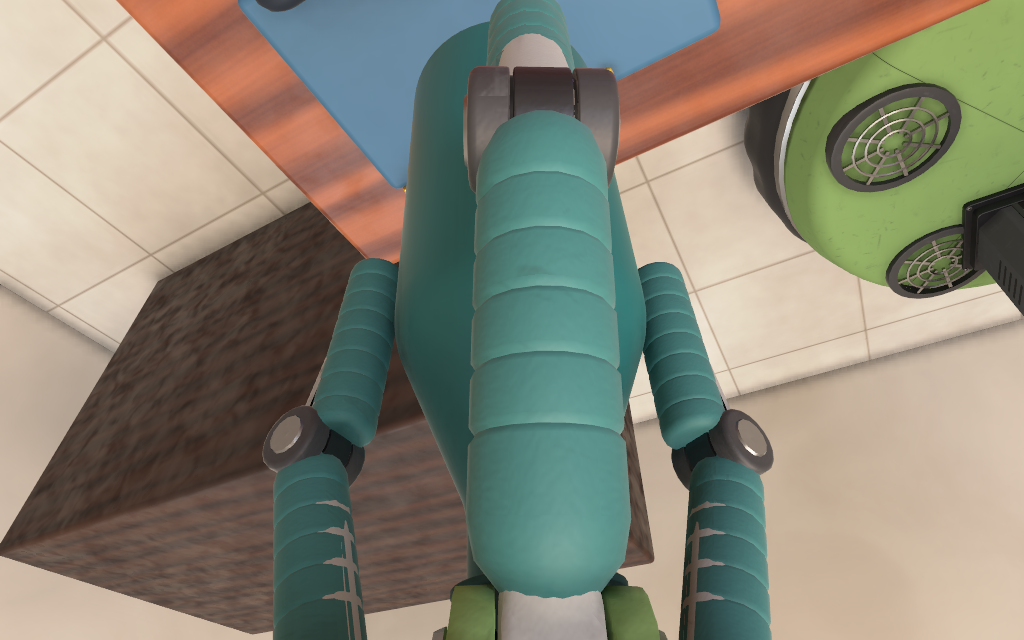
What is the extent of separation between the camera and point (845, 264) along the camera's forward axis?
82.6 cm

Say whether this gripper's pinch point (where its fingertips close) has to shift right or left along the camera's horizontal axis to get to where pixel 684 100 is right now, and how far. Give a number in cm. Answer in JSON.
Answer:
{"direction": "right", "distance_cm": 12.3}

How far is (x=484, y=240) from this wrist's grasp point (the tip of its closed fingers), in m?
0.075

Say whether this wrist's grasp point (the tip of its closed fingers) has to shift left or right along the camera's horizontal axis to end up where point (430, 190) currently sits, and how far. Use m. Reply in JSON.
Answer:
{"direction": "left", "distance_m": 0.021}

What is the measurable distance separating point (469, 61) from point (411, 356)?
0.286 ft

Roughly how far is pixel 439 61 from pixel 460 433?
0.114 metres

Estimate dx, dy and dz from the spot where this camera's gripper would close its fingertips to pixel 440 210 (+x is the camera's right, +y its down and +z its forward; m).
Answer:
(-0.018, -0.006, -0.001)

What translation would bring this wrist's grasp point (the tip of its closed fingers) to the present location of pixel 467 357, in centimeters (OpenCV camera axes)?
(-1.0, 2.6, -1.9)

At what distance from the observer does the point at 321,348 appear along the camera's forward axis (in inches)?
27.75

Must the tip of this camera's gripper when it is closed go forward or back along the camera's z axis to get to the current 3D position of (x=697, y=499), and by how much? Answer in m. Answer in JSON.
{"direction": "back", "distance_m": 0.021}

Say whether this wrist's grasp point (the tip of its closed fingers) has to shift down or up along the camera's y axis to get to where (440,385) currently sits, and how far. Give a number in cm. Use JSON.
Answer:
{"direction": "down", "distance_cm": 3.2}

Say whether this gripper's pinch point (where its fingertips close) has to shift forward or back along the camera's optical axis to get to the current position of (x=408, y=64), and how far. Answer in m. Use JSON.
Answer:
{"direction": "forward", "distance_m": 0.196}

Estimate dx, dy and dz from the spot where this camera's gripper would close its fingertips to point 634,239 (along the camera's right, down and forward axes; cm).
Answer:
(22.9, -13.3, 96.0)

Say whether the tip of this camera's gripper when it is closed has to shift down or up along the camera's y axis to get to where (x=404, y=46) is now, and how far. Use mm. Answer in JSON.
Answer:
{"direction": "up", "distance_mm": 132}

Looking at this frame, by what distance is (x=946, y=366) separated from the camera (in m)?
1.266

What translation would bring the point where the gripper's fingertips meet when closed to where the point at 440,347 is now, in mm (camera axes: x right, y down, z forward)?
(-16, 24, -15)

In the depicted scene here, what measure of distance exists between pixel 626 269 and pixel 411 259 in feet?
0.156

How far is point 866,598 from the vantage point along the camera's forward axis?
3.571 feet

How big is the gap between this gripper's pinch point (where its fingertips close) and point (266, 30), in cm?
26.4

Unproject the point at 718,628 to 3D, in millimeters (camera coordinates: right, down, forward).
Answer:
(31, 47, 87)
